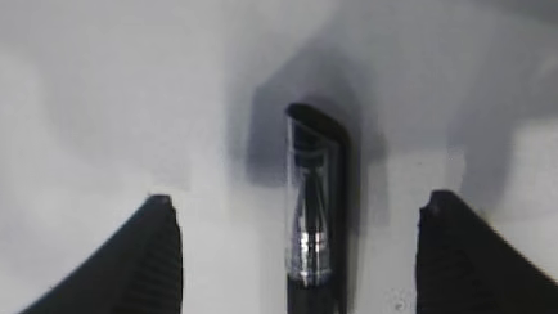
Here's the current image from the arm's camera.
Query: State the up/down offset of the clamped pen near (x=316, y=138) from the gripper's pointing line in the gripper frame. A rough figure will do.
Result: up: 0.01 metres
Query: How far in front of the tool tip does the clamped pen sit along the gripper's pointing direction, ignoring sideways offset? A rough figure will do.
Result: approx. 0.01 metres
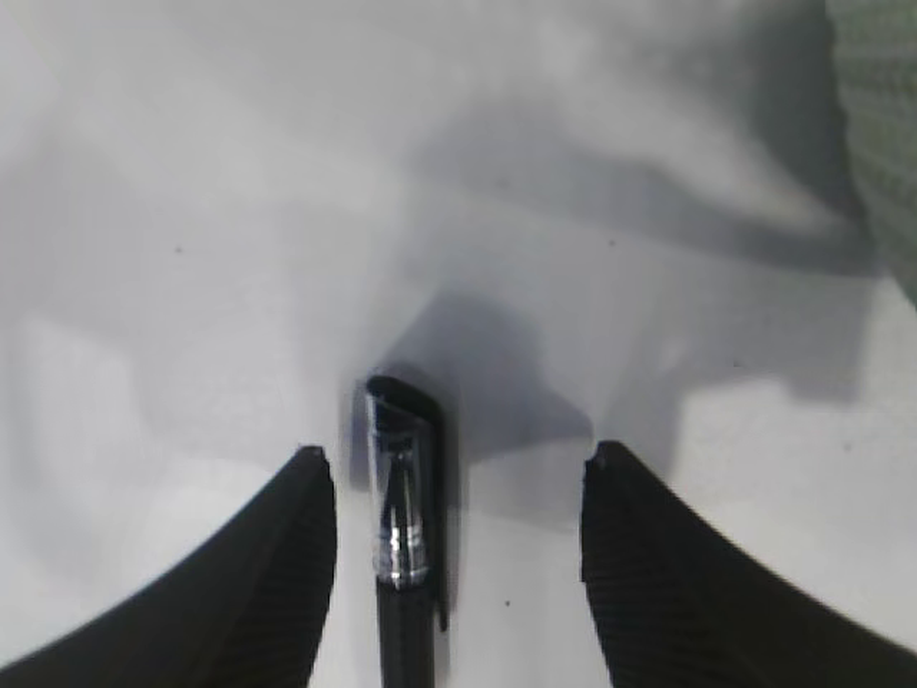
Query: State the up/down offset of the pen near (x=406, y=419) from the gripper's pointing line in the gripper frame. A rough figure will do.
Result: up: 0.01 metres
